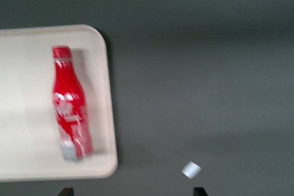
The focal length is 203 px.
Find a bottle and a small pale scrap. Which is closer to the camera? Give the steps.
Bottle: pixel (71, 118), depth ≈ 32.0 cm
Small pale scrap: pixel (191, 169), depth ≈ 39.3 cm
Depths: 32.0 < 39.3
Closer: bottle
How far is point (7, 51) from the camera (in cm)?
34.6
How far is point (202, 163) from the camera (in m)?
0.391
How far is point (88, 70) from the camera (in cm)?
35.3
